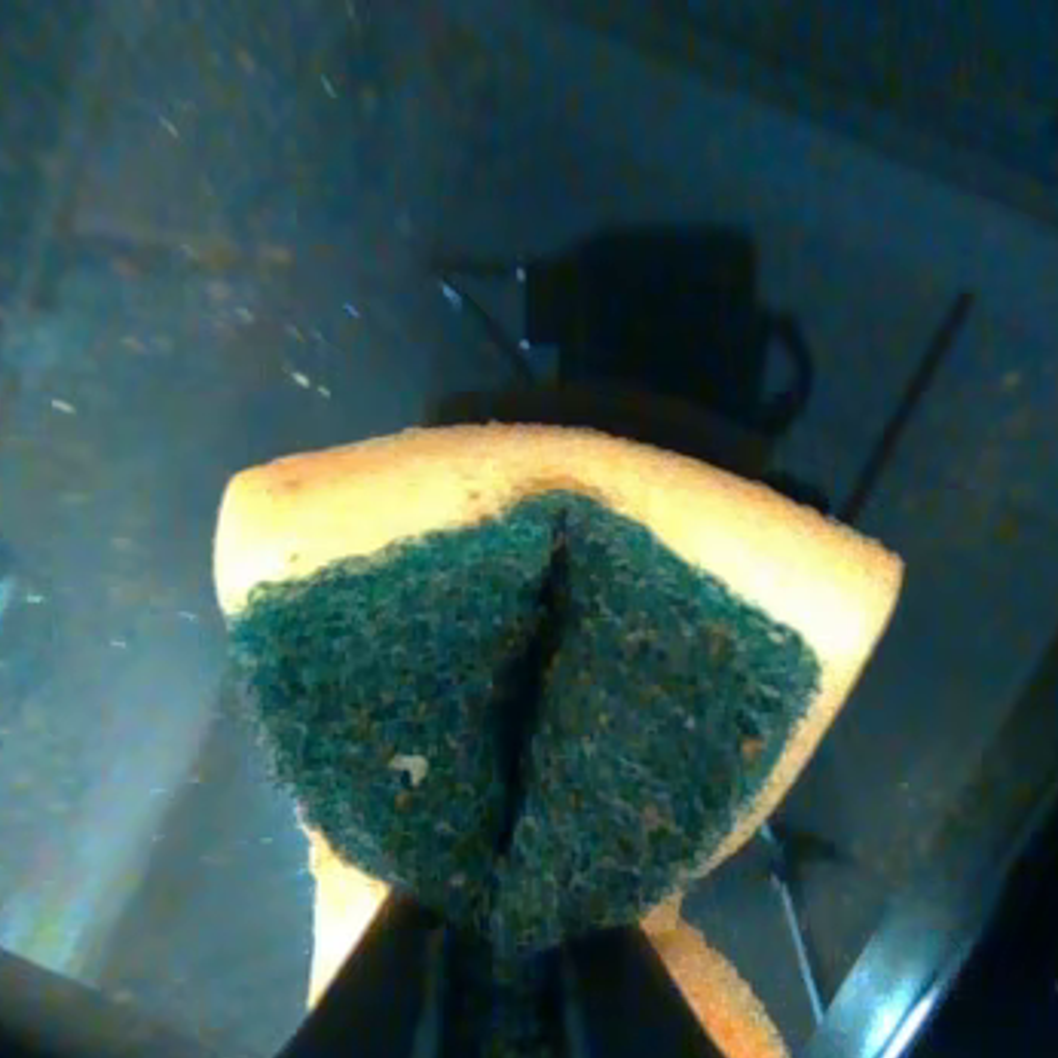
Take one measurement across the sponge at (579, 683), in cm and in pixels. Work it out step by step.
Real size ≈ 3.9 cm
Opposite edges: (526, 430), (629, 921)
Size in the image = sqrt((629 - 526)^2 + (921 - 430)^2) = 502 px
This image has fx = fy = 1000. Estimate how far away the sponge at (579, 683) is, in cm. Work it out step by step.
Distance from the camera = focal length * real size / size in the image = 1000 * 3.9 / 502 = 7.8 cm
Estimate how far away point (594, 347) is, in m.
0.125
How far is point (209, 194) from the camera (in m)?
0.127
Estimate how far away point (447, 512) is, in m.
0.077
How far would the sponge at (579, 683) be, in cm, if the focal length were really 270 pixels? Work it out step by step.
Distance from the camera = focal length * real size / size in the image = 270 * 3.9 / 502 = 2.1 cm
